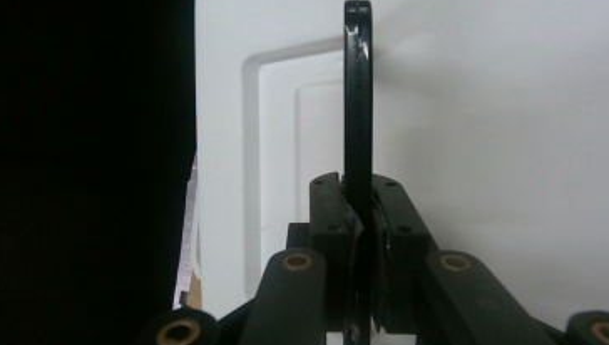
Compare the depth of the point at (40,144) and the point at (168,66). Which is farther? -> The point at (168,66).
